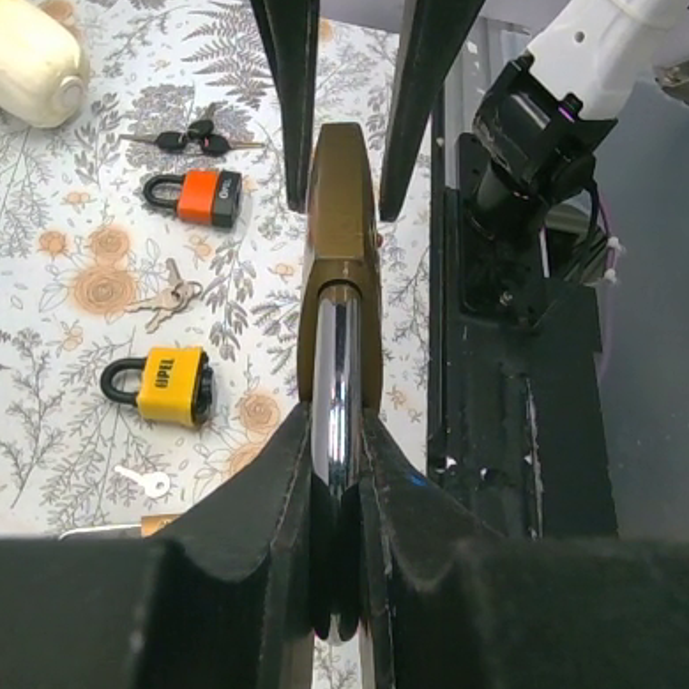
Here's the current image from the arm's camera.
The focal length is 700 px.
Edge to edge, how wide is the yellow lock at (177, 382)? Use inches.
1.8 inches
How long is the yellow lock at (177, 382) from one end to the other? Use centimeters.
6.9 centimeters
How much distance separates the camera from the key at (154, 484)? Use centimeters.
41.8 centimeters
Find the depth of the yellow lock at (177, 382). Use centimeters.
42.5 centimeters
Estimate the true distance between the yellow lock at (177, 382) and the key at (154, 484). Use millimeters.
63 millimeters
